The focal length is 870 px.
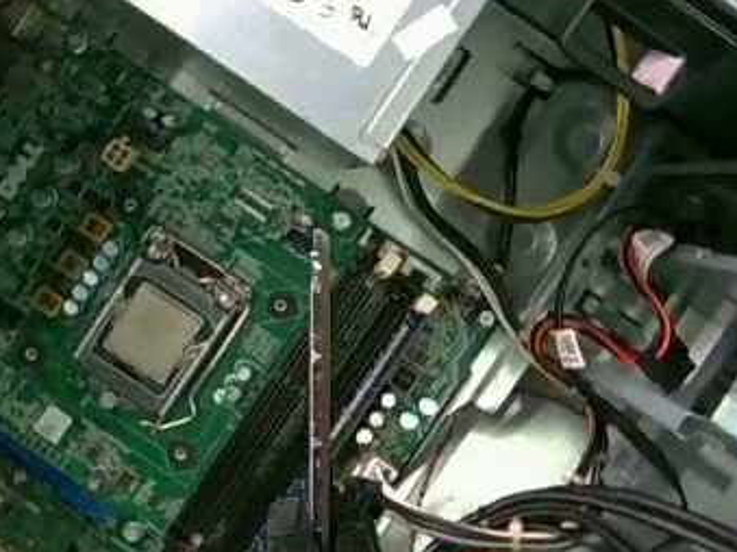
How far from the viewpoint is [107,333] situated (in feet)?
1.133

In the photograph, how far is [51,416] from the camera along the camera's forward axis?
1.155ft

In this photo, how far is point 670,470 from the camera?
31.2 cm

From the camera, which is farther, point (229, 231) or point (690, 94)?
point (229, 231)

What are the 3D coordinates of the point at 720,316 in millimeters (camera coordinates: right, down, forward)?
(136, 15, 356)

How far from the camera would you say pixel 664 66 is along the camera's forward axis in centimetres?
22.5

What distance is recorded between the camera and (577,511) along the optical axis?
0.320m

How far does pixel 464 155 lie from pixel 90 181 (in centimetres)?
15.7

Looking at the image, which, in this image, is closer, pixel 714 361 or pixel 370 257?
pixel 370 257

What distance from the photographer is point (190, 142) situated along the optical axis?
347 mm

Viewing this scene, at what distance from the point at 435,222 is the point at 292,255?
0.060 metres

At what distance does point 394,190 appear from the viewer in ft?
1.205

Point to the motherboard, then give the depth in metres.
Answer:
(11, 298), 0.346 metres

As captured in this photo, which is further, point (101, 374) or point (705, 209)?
point (101, 374)

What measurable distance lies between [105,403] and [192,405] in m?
0.036

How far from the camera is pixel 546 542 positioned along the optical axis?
0.320 metres

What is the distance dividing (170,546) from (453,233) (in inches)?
6.81

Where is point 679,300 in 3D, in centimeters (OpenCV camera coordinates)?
(13.0, 1.0, 38.2)
